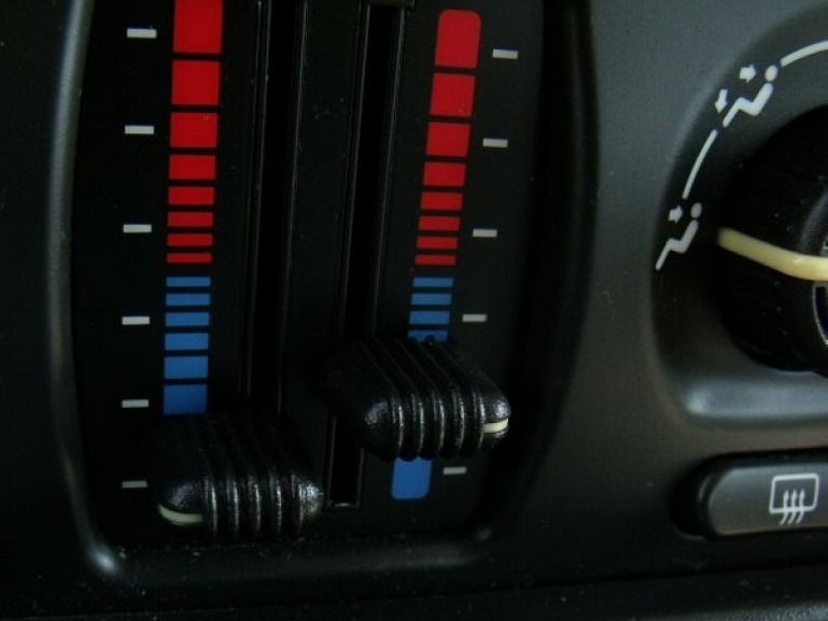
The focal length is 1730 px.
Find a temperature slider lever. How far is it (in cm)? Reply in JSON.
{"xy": [412, 398], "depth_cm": 19.4}
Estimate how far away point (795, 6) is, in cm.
20.3
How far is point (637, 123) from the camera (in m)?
0.20
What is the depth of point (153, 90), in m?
0.19
